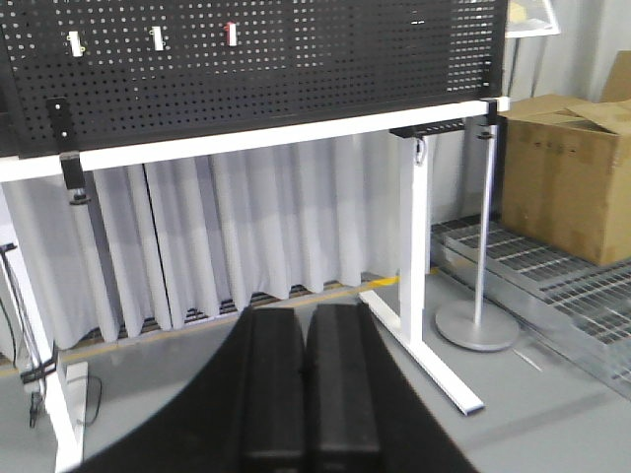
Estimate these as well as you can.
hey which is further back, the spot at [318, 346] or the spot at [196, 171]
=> the spot at [196, 171]
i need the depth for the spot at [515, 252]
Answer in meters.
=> 1.79 m
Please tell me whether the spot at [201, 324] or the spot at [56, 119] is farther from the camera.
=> the spot at [201, 324]
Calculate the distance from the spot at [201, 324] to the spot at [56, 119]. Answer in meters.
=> 1.12 m
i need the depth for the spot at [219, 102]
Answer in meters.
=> 0.90 m
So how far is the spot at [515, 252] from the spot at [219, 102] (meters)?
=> 1.34 m
